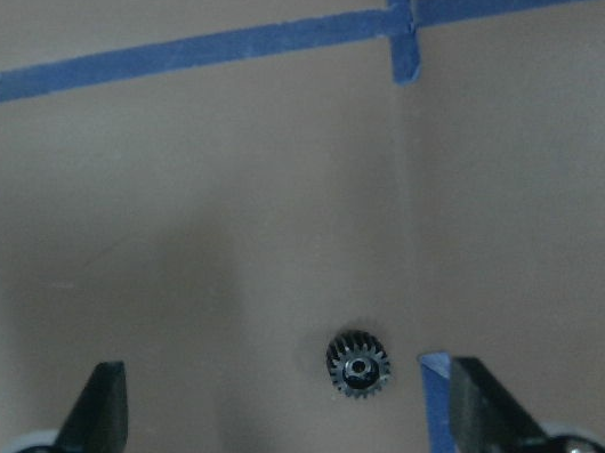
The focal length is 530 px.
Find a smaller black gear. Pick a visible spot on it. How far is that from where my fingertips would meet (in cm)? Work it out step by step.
Where the fingertips would meet: pixel (283, 371), depth ~ 16.0 cm
Smaller black gear: pixel (357, 362), depth ~ 19.4 cm
Forward = object depth - fingertip depth = 19.4 - 16.0 = 3.4 cm
Right of the fingertips ~ 3.0 cm
Down from the fingertips ~ 0.9 cm
Distance = sqrt(forward**2 + right**2 + down**2) = sqrt(3.4**2 + 3.0**2 + 0.9**2) = 4.6 cm
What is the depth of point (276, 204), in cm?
18.8
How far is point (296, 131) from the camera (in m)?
0.183
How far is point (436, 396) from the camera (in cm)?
20.2
